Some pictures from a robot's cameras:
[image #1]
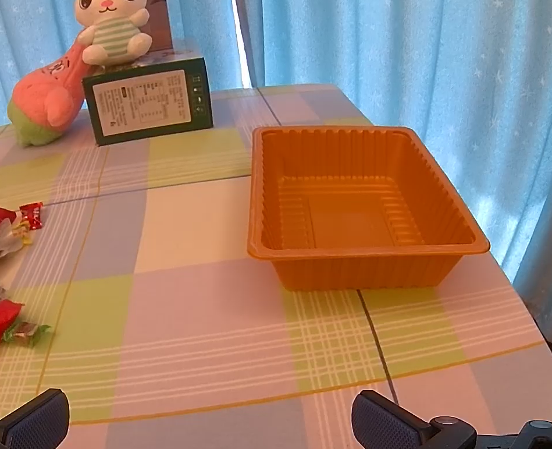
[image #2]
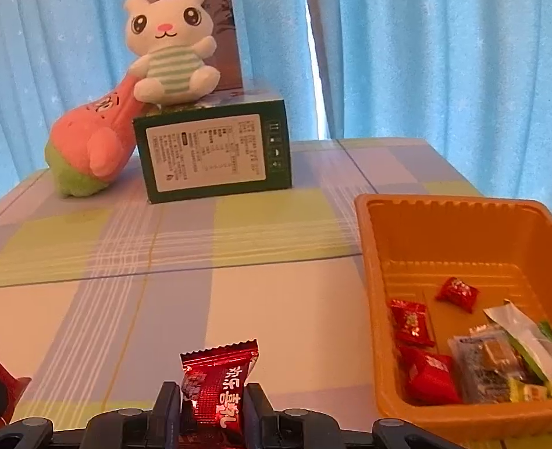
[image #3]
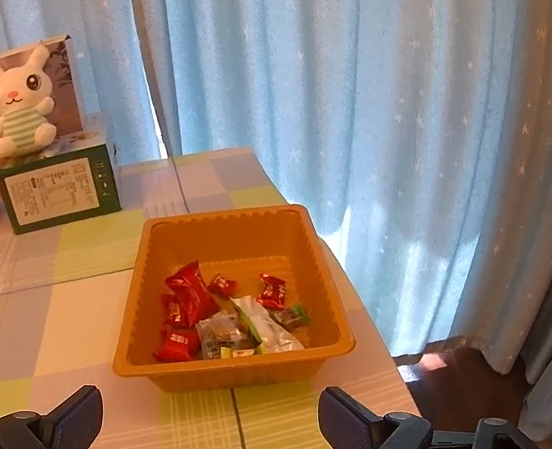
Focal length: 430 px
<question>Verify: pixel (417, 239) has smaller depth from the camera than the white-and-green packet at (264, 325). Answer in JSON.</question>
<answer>{"value": false}</answer>
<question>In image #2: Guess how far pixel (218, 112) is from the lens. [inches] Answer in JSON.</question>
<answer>{"value_in": 22.1}</answer>
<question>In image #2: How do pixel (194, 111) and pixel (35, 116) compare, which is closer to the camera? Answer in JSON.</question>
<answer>{"value": "pixel (194, 111)"}</answer>
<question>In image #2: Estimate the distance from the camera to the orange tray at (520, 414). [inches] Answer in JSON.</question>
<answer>{"value_in": 7.7}</answer>
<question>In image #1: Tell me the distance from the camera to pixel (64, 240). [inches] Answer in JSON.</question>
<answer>{"value_in": 19.3}</answer>
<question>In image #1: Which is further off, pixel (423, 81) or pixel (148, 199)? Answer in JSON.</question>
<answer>{"value": "pixel (423, 81)"}</answer>
